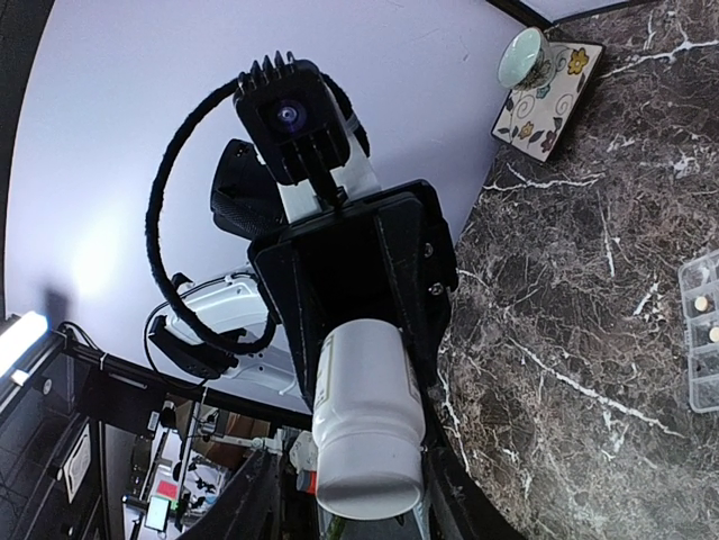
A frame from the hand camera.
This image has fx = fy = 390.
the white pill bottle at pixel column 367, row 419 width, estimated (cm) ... 3.2
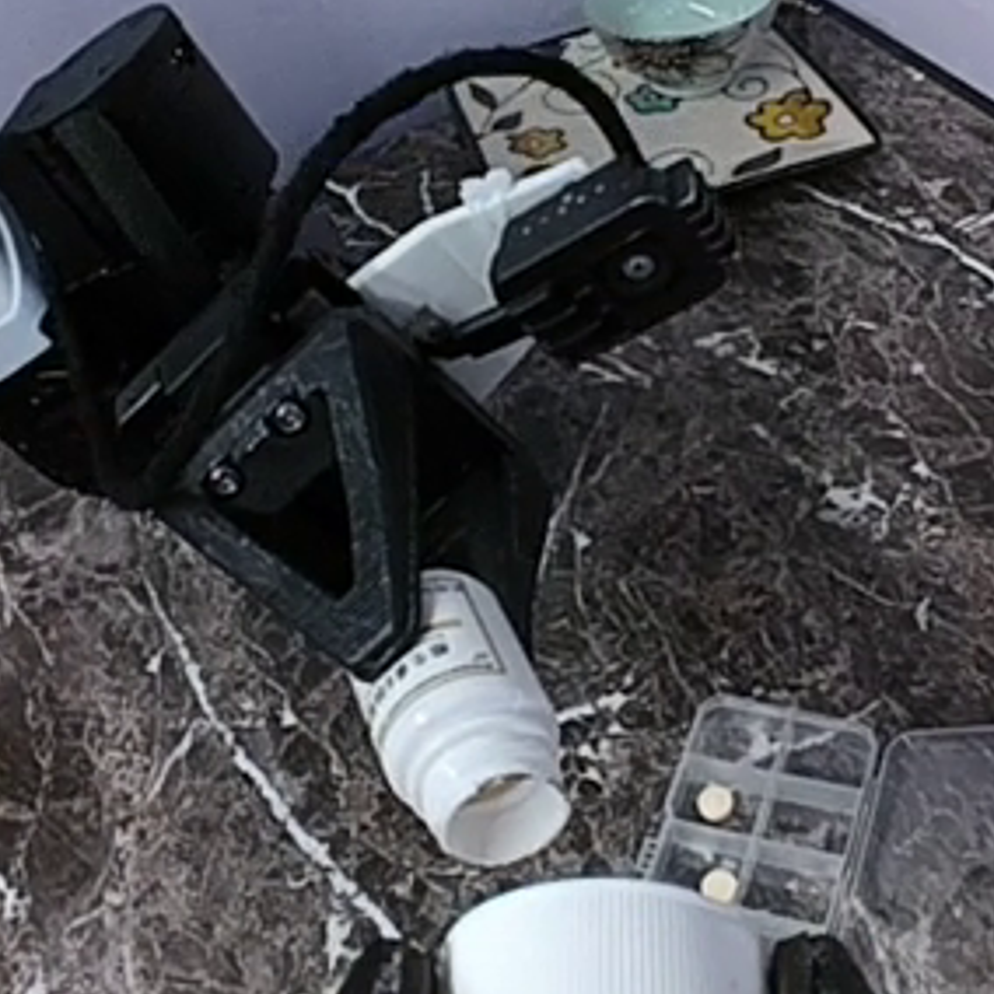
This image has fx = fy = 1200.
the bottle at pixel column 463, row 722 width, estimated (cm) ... 3.3
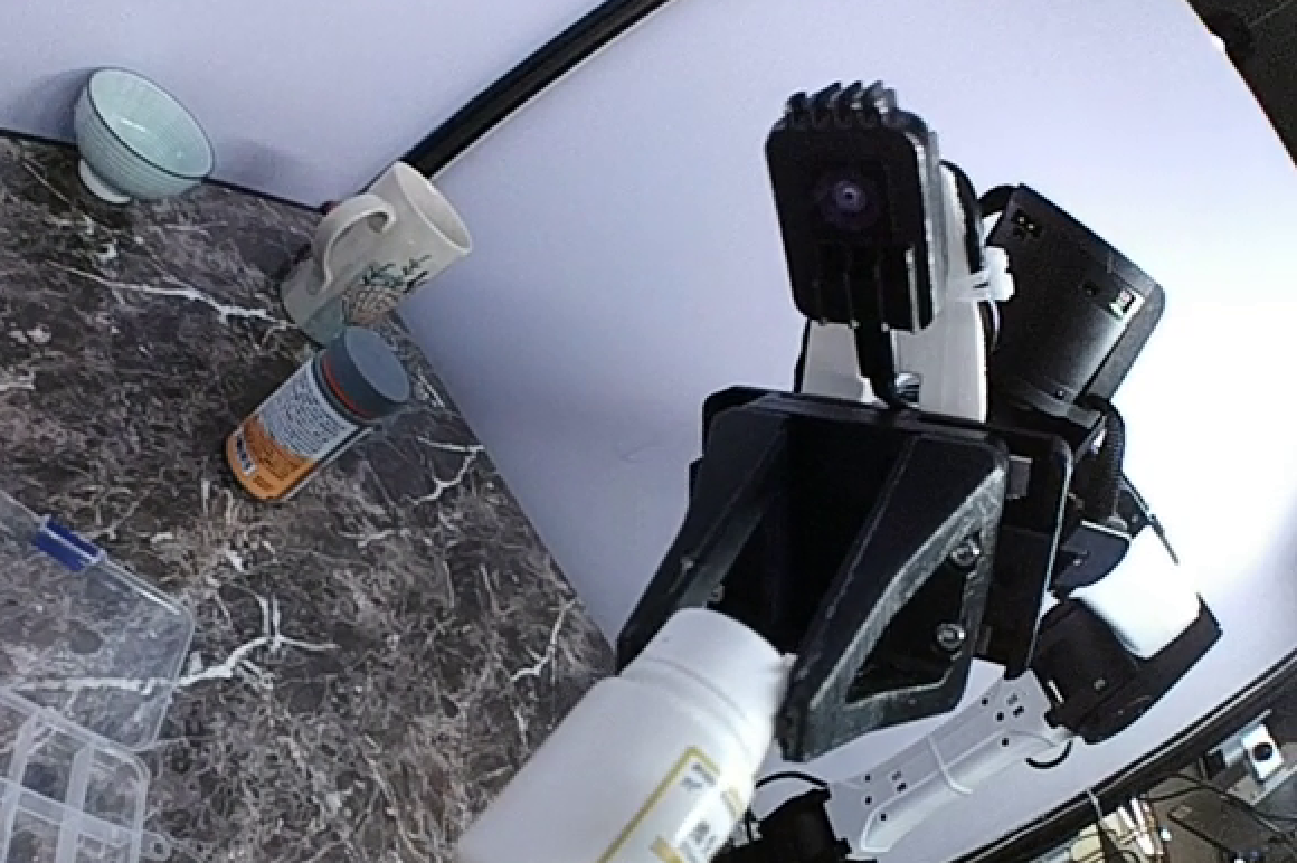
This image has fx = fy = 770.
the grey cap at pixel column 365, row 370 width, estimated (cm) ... 5.0
